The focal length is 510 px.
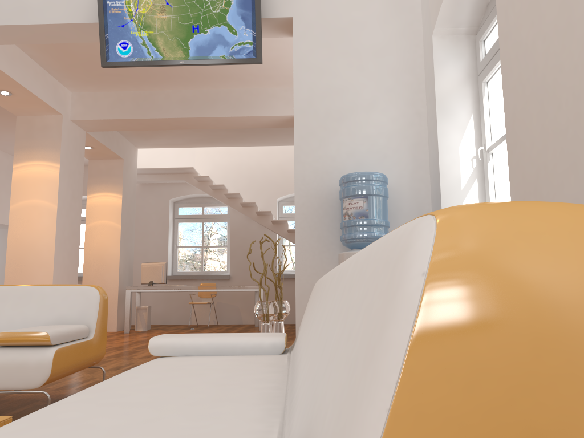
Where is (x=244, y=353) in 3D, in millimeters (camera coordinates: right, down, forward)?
(-180, 516, 1934)

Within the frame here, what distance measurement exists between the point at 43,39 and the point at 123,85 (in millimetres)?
2022

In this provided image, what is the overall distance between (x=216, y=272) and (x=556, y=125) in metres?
9.35

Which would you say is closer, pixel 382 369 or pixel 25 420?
pixel 382 369

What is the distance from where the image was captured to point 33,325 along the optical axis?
2.92 meters

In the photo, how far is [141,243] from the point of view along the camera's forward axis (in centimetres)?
1067

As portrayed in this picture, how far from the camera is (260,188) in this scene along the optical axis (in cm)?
1076

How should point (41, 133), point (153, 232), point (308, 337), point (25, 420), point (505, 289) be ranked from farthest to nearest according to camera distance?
point (153, 232), point (41, 133), point (308, 337), point (25, 420), point (505, 289)

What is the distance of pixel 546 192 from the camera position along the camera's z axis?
2.13 metres

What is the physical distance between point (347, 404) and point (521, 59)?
2.41 metres

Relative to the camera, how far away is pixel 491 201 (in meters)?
3.70

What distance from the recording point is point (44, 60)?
19.9 ft

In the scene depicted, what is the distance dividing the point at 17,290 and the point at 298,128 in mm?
2418

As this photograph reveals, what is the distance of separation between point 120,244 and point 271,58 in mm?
4494

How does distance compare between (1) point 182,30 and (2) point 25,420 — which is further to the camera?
(1) point 182,30

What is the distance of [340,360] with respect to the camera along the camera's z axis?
48cm

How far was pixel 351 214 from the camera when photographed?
3.75m

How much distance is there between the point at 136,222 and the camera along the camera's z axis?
423 inches

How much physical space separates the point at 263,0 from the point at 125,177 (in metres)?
5.44

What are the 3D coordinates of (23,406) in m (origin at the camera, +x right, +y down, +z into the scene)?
(-1.46, 1.02, 2.74)

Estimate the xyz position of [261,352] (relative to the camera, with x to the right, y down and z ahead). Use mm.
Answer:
(-117, 511, 1934)

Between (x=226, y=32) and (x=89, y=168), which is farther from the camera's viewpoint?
(x=89, y=168)

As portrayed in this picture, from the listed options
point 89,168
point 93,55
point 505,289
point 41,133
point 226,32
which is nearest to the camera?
point 505,289
